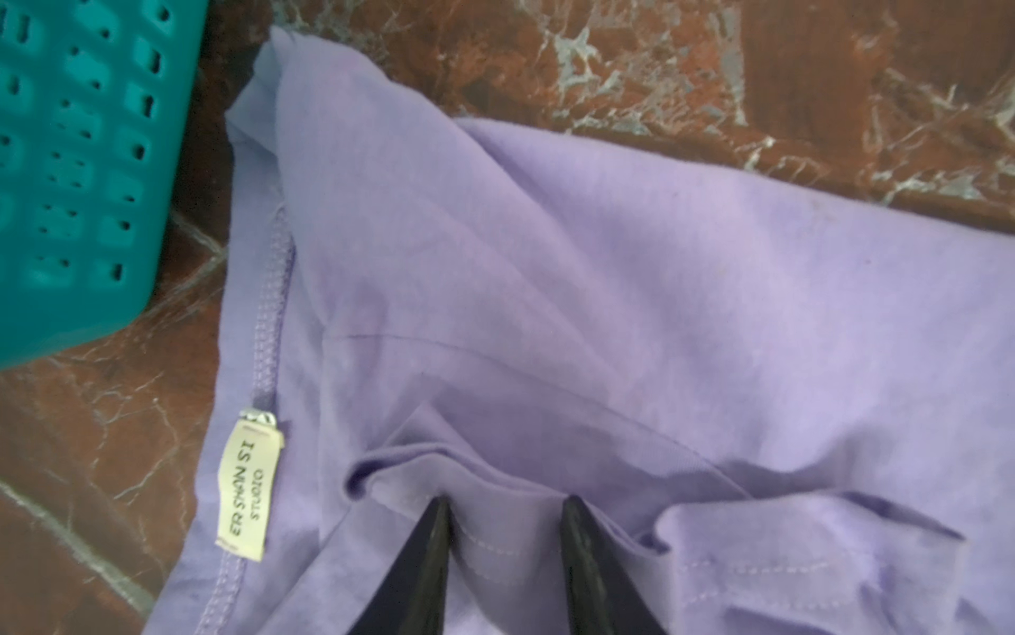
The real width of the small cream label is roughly 17 millimetres.
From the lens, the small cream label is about 107 millimetres away.
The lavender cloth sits 90 millimetres from the camera.
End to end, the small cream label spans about 43 millimetres.
